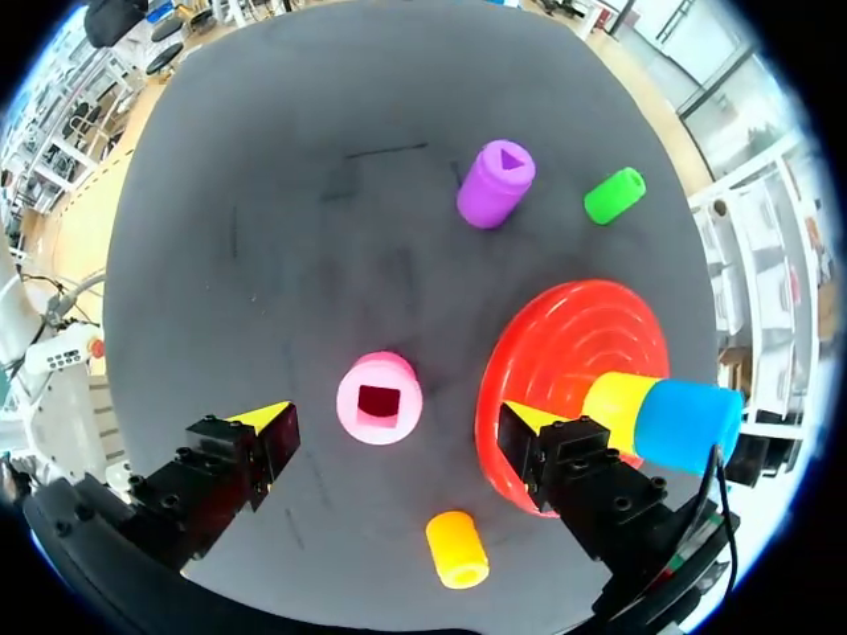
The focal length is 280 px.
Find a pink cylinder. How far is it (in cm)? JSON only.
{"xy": [377, 400], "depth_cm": 11.0}
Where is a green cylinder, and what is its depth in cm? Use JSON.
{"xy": [618, 192], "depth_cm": 14.2}
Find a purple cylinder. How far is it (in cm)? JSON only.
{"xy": [500, 175], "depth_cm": 12.3}
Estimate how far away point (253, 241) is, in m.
0.16
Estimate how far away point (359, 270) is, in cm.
16.4
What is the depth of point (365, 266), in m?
0.17
